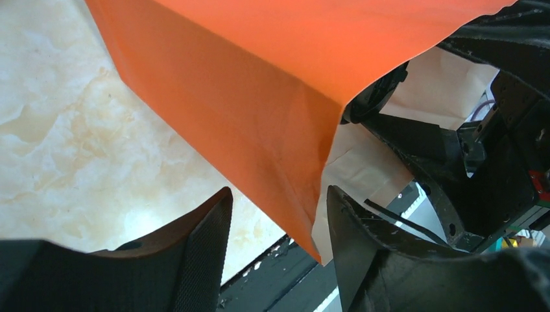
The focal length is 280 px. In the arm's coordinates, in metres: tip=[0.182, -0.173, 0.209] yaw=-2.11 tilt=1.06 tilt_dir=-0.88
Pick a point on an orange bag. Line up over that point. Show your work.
Orange bag: pixel (249, 69)
Going straight down, the gripper lands at: (189, 186)
Gap right in the image ≈ -0.032 m (measured parallel to the ground, though from here the point appears right of the landing spot)
Gap up in the image ≈ 0.050 m
Image right, in the arm's axes = (cos(yaw), sin(yaw)) = (cos(-2.11), sin(-2.11)) = (-0.513, -0.858)
Image up, in the arm's axes = (-sin(yaw), cos(yaw)) = (0.858, -0.513)
Move = gap right × image right + gap up × image up = -0.032 × (-0.513, -0.858) + 0.050 × (0.858, -0.513) = (0.059, 0.002) m
Target = tip + move = (0.182, -0.173) + (0.059, 0.002) = (0.241, -0.171) m
Length of the move = √(0.059² + 0.002²) = 0.059 m
Already lined up (within 0.02 m)? 0.059 ≥ 0.02, so no
